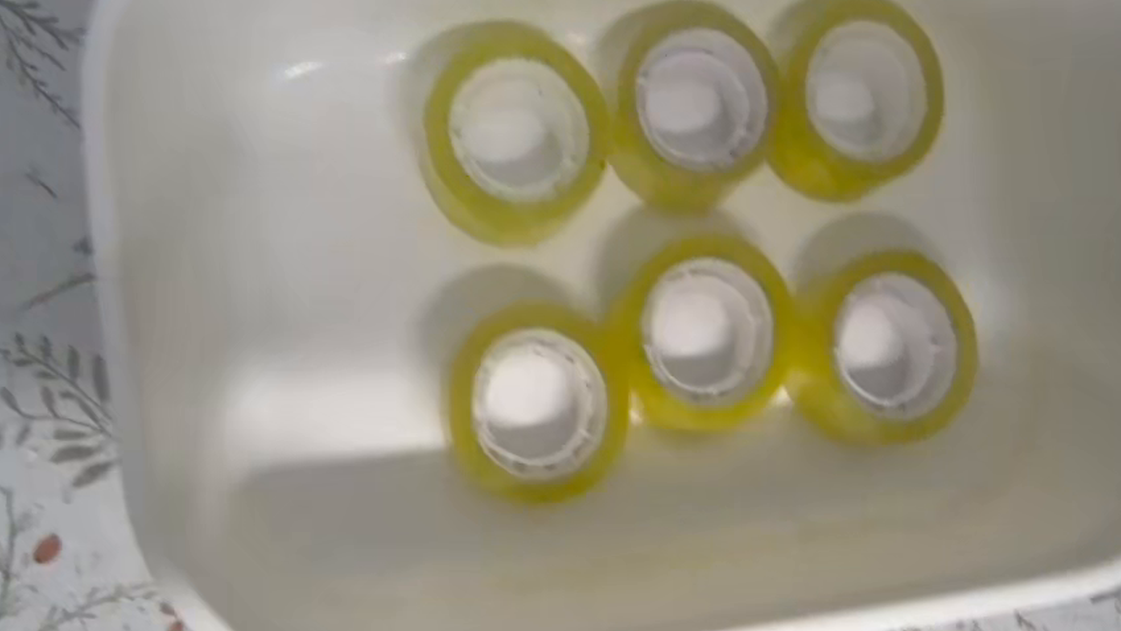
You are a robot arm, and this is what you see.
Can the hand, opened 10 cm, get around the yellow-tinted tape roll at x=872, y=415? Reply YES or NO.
YES

